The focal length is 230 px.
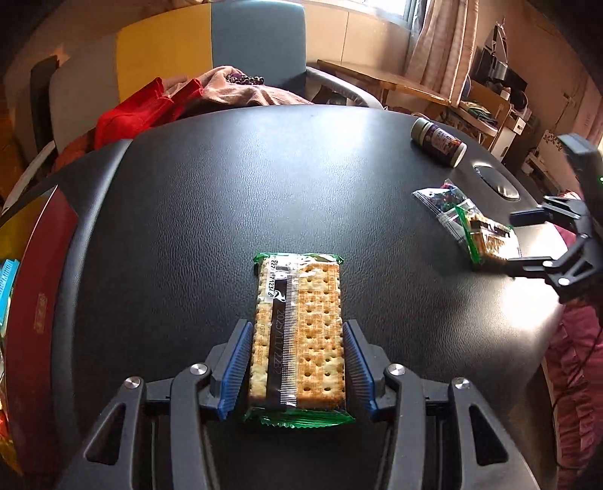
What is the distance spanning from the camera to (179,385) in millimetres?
66

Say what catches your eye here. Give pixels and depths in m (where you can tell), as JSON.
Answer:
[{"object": "black table", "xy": [225, 188], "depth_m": 0.219}, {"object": "cracker pack", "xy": [301, 332], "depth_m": 0.116}, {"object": "small bottle", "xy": [439, 141], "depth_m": 0.293}, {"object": "red box", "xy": [38, 283]}]

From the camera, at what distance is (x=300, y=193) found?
0.723 feet

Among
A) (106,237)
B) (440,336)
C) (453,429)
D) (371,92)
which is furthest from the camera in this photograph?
(371,92)

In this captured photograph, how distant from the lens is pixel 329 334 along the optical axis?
115 millimetres

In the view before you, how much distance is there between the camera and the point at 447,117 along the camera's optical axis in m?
1.15

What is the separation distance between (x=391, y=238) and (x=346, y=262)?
0.182ft

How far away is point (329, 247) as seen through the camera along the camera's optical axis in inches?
7.29

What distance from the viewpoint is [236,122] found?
31.6cm

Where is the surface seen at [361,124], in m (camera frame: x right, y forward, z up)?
(0.116, 0.348, 0.246)

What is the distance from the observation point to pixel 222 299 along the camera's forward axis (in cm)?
15.4

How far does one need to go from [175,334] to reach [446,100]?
1321 millimetres

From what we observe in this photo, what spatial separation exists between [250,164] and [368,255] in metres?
0.17

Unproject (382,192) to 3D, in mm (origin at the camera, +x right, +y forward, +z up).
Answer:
(95, 235, 78)

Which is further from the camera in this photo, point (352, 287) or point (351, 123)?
point (351, 123)

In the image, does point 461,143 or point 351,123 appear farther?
point 351,123

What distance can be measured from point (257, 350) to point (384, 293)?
0.10 meters

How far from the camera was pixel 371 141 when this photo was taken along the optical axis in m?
0.31
